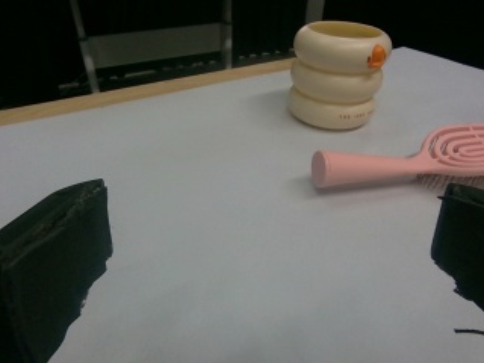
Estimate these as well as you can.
<question>Which way must the cream ribbed container located at (x=341, y=49) move to be centred horizontally in the photo, right or left?</question>
<answer>left</answer>
<question>To put the cream ribbed container located at (x=341, y=49) at the brush handle located at (x=339, y=170), which way in the frame must it move? Answer with up or down.</question>
<answer>down</answer>
<question>Hey, can you tell me if the cream ribbed container located at (x=341, y=49) is narrower than 7.3 cm? (yes/no)</question>
<answer>no</answer>
<question>Which direction must the brush handle located at (x=339, y=170) be moved, horizontally, to be centred in the photograph?</question>
<answer>left</answer>
